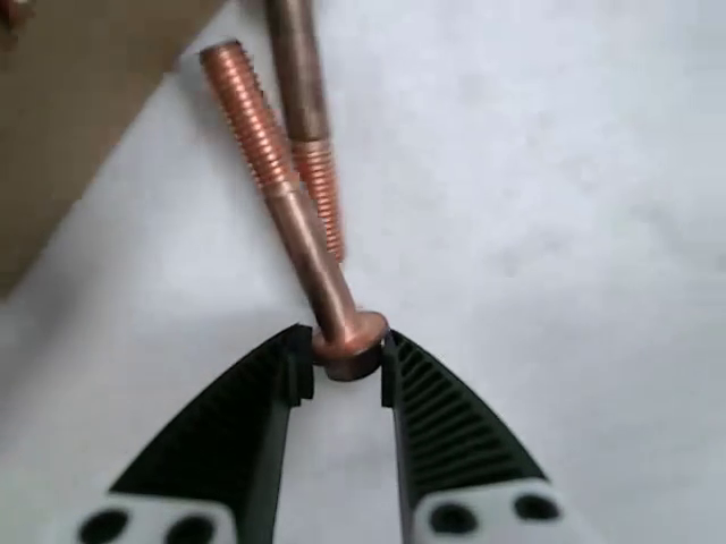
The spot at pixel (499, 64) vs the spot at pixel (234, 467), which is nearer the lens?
the spot at pixel (234, 467)
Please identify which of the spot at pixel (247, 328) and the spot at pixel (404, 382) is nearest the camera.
the spot at pixel (404, 382)
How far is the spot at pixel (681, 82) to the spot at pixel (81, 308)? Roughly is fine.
15 centimetres
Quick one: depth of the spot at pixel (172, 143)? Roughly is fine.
12 centimetres
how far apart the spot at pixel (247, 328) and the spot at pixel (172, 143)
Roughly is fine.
5 centimetres
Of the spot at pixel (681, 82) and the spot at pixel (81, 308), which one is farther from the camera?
the spot at pixel (81, 308)
